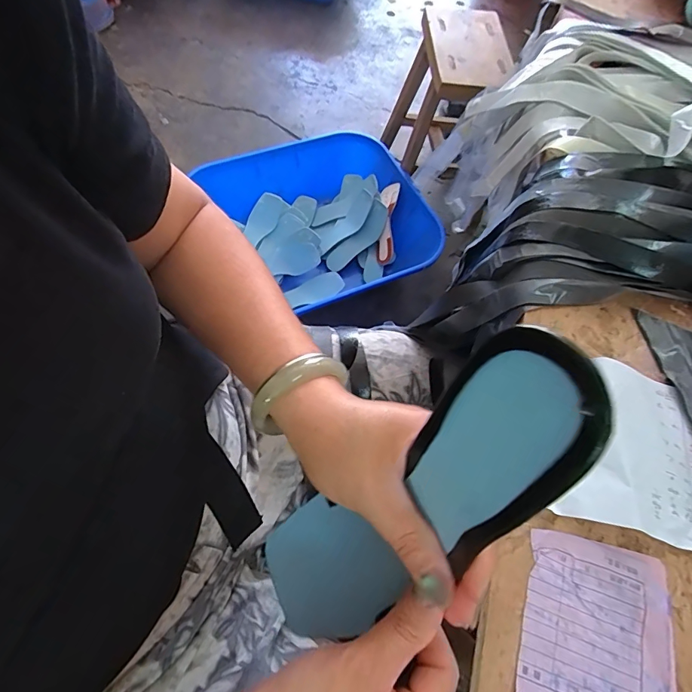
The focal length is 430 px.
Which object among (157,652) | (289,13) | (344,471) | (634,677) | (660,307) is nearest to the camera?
(344,471)

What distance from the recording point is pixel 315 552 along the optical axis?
28.0cm

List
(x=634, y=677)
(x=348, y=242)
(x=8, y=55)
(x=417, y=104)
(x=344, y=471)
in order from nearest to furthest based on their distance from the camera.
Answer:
(x=8, y=55) < (x=344, y=471) < (x=634, y=677) < (x=348, y=242) < (x=417, y=104)

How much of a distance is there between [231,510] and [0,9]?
320mm

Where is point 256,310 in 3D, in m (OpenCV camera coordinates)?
(-0.062, -0.024, 0.303)

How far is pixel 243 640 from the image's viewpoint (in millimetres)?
361

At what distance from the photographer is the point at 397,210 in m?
1.24

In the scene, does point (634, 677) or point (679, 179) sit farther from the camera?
point (679, 179)

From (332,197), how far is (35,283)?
3.800ft

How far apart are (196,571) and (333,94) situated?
1691 mm

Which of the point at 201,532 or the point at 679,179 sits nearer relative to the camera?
the point at 201,532

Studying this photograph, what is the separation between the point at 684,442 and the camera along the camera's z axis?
0.34 meters

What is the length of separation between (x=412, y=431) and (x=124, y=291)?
16.3cm

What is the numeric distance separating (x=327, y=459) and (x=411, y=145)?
1.17 metres

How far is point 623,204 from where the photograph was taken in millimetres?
395

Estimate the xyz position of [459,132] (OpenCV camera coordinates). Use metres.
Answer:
(0.165, -0.311, 0.631)

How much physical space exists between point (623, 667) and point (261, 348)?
30.1 cm

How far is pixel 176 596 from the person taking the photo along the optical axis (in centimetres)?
31.1

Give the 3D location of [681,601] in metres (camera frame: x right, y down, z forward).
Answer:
(0.222, 0.169, 0.288)

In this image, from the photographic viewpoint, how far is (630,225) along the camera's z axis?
0.39 meters

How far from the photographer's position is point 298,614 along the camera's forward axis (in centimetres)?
27.0

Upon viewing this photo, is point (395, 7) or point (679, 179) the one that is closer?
point (679, 179)

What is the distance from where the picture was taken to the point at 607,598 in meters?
0.28
